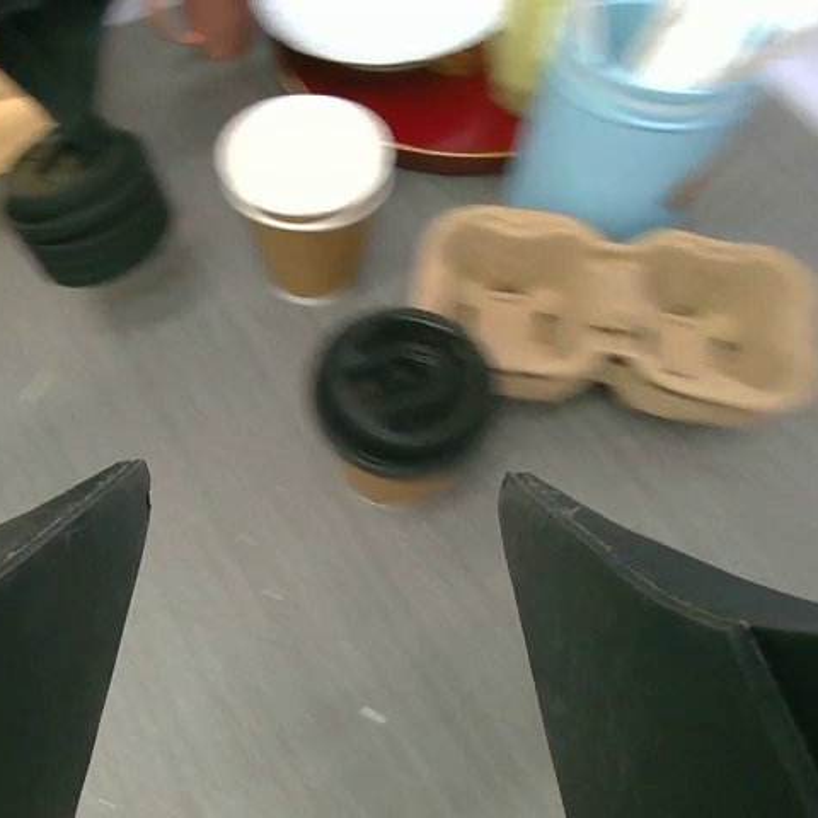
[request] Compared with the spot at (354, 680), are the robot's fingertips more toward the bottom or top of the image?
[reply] top
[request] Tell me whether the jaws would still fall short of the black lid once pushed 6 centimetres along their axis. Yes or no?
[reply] yes
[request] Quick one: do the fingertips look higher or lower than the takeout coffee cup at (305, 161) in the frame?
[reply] lower
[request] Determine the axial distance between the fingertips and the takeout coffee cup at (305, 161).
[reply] 24.9 centimetres
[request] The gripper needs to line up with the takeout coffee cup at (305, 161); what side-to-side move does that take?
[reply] 1.3 centimetres to the left
